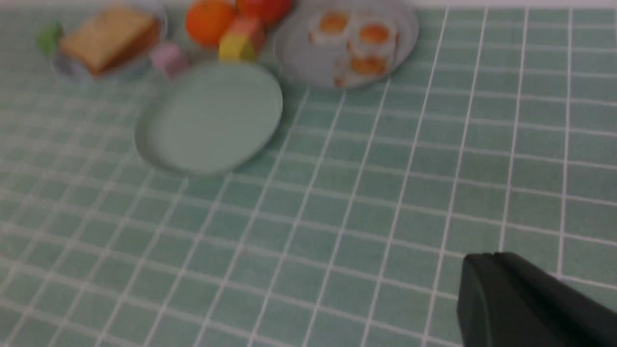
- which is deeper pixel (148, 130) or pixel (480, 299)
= pixel (148, 130)
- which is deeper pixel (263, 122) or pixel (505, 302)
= pixel (263, 122)
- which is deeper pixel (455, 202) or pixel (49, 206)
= pixel (49, 206)
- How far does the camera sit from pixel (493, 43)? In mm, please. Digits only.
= 532
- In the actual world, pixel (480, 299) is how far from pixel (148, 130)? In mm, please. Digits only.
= 544
